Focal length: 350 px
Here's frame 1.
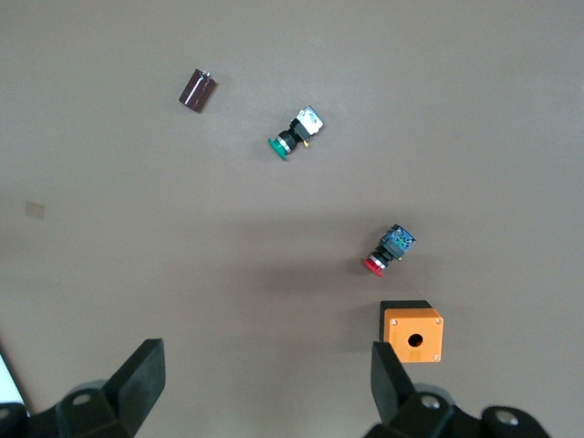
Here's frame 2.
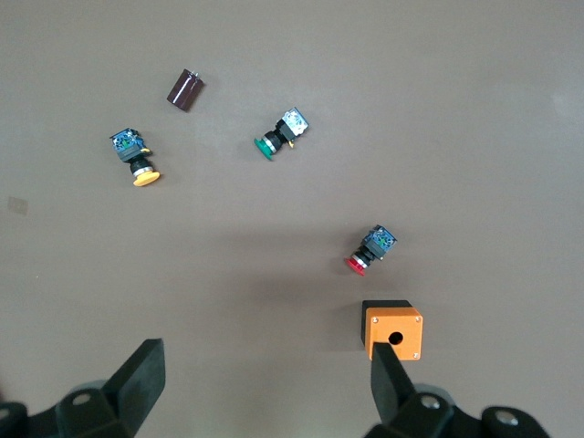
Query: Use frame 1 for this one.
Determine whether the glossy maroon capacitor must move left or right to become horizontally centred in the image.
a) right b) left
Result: a)
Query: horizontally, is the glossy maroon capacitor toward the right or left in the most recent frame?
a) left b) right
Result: a)
